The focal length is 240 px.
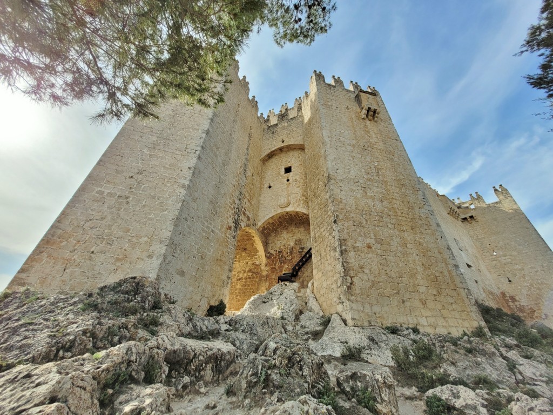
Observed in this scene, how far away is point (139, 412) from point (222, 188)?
21.4 feet

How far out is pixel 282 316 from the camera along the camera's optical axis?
611 cm

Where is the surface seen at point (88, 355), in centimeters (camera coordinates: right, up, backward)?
(-210, -165, -270)

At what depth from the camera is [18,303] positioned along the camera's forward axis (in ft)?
13.1

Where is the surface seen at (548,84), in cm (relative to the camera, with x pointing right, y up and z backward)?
(603, 273, -535)

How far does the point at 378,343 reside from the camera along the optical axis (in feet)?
15.8

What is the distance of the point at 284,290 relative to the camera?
7.16 m

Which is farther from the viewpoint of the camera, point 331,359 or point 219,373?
point 331,359

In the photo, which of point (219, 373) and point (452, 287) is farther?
point (452, 287)

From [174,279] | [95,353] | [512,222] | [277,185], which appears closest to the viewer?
[95,353]

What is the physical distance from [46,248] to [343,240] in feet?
22.2

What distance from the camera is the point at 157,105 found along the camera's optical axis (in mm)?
4875

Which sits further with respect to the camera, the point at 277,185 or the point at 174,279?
the point at 277,185

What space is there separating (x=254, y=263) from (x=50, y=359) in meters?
8.04

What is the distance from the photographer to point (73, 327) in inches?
128

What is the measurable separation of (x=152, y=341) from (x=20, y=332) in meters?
1.68

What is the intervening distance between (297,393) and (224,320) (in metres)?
3.01

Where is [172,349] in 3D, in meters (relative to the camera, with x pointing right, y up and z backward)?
(-1.38, -1.89, -3.21)

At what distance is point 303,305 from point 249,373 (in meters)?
4.26

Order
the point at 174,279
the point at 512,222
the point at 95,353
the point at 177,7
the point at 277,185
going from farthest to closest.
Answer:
the point at 512,222 → the point at 277,185 → the point at 174,279 → the point at 177,7 → the point at 95,353

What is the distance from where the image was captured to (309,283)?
750 cm

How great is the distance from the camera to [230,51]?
4.39 metres

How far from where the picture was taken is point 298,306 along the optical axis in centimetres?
668
